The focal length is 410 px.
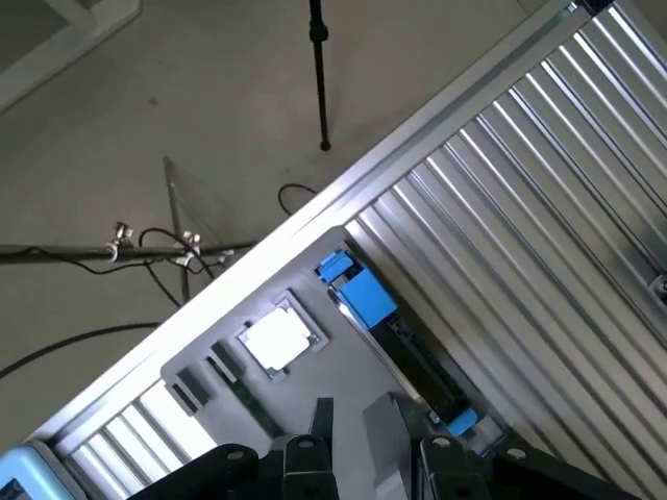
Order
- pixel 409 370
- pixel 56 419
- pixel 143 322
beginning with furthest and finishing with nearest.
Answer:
pixel 143 322 > pixel 56 419 > pixel 409 370

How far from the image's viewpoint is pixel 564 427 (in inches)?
14.45

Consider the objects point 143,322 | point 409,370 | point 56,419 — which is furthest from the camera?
point 143,322

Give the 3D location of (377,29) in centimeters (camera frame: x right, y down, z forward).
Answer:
(13.3, -66.5, 120.2)

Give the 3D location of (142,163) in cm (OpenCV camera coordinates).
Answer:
(-55.8, -26.9, 119.4)

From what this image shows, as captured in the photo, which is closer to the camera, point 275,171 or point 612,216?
point 612,216

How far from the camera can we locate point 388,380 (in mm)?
359

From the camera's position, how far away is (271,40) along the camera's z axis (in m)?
1.204

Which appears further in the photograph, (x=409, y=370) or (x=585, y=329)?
(x=585, y=329)

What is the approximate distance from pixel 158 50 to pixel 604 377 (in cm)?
133.9

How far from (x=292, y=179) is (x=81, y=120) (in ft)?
2.130

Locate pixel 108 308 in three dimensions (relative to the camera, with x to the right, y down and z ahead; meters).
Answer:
(-0.652, 0.158, 1.187)

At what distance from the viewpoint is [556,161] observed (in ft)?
1.209

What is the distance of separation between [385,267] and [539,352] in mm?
160

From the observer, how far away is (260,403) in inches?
14.06

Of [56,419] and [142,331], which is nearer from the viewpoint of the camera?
[56,419]

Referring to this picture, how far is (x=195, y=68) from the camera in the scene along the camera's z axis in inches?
47.29

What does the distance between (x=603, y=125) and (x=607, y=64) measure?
57 mm

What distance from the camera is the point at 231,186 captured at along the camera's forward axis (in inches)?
46.88

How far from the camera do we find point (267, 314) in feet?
1.163

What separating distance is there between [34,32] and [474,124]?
4.721 feet

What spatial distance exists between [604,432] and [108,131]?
4.381 ft

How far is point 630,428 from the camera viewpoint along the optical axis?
0.368m
